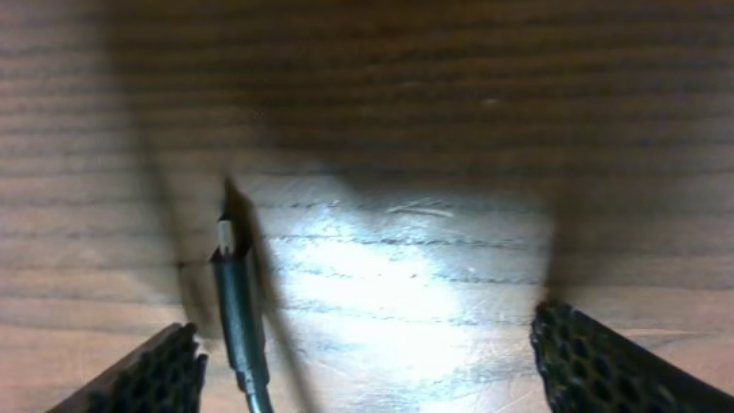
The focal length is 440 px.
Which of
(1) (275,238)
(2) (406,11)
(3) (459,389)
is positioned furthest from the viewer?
(3) (459,389)

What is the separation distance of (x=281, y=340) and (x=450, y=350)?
0.04m

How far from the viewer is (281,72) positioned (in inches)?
2.79

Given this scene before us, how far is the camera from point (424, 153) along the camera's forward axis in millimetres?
78

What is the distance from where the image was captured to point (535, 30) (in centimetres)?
6.7

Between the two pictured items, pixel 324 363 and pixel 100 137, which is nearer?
pixel 100 137

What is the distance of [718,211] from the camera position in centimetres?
8.4

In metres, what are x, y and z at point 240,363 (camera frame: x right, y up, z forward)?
(-0.026, -0.032, 0.090)

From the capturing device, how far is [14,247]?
91 mm

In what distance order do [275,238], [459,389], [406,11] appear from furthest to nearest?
[459,389] > [275,238] > [406,11]

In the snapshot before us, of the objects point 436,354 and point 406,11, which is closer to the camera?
point 406,11

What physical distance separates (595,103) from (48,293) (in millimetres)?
119

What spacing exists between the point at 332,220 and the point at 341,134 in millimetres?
18

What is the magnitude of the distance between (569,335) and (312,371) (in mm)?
59

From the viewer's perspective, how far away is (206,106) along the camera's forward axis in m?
0.07

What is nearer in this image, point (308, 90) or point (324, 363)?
point (308, 90)

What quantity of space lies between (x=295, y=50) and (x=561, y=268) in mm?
67

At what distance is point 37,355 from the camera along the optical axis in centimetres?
10.8

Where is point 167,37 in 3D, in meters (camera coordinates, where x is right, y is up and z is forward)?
(-0.032, 0.027, 0.068)

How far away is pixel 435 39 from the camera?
6.8 cm

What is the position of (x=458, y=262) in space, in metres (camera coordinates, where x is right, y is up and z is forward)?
(0.018, -0.011, 0.090)

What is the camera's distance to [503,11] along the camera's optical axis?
0.216ft

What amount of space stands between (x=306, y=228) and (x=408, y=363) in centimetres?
4.4
